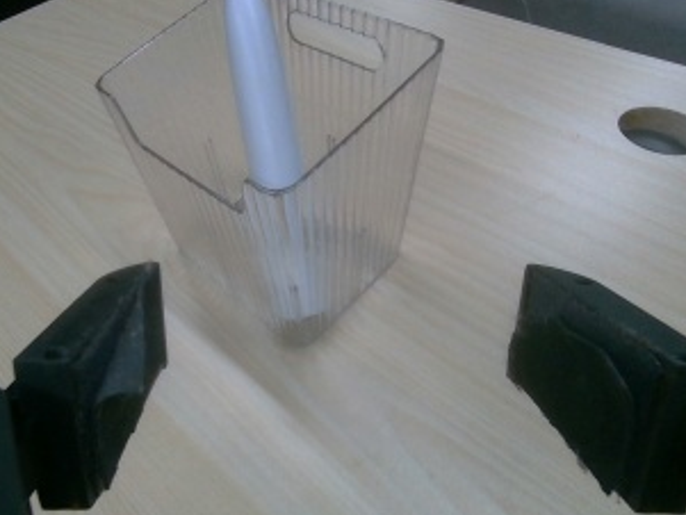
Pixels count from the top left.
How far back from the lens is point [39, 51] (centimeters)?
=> 41.3 centimeters
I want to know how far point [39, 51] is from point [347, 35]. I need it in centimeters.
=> 32.6 centimeters
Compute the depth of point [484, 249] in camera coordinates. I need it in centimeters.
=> 27.1 centimeters
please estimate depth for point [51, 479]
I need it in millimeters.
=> 64 millimeters
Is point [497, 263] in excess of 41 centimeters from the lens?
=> No
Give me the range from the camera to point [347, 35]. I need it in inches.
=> 9.7 inches
